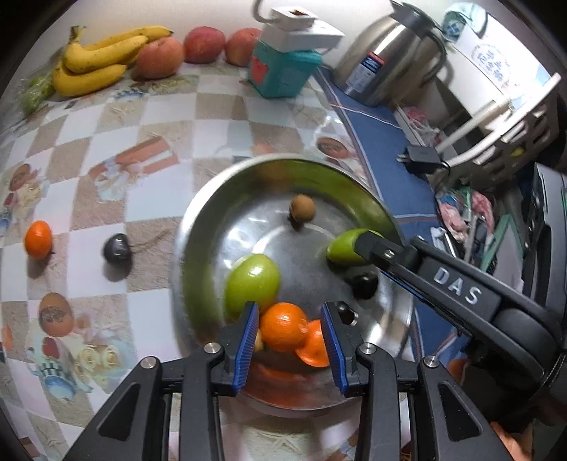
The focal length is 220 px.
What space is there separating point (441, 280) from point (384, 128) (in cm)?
42.2

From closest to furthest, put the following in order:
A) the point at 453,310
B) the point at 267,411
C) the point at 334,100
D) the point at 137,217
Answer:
the point at 453,310 → the point at 267,411 → the point at 137,217 → the point at 334,100

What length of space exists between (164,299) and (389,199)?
1.005ft

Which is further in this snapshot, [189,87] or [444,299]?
[189,87]

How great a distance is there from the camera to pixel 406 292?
8.31 inches

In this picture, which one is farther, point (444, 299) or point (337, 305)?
point (337, 305)

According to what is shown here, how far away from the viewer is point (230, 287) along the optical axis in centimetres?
14.9

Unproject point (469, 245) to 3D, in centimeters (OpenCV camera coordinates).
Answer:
(27.9, -0.7, 24.6)

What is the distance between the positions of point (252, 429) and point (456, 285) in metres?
0.188

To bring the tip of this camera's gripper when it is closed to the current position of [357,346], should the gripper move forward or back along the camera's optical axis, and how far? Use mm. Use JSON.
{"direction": "back", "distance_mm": 53}

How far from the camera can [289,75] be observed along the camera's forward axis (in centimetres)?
22.8

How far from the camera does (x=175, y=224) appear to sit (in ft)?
0.561

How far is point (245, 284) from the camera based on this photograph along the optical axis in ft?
0.480

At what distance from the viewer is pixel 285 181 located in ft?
0.685

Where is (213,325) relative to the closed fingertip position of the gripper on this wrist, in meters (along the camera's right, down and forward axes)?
(-0.056, 0.023, 0.021)

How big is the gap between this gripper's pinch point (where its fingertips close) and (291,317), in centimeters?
2.1

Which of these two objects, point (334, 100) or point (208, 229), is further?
point (334, 100)

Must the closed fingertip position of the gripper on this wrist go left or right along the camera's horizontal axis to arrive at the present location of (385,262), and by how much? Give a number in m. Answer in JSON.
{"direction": "right", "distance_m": 0.059}

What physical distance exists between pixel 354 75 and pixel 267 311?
0.452m

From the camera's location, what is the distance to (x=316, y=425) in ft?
0.517

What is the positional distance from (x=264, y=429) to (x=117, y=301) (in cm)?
16.7

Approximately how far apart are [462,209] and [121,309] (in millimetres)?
619

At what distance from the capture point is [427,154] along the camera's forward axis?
311mm

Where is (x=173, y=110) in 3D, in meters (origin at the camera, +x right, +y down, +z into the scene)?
(-0.139, -0.170, 0.198)

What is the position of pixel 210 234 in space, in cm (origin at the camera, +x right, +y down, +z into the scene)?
(-6.2, -1.2, 16.9)

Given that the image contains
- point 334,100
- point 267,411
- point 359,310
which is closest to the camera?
point 267,411

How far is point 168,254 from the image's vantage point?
6.39 inches
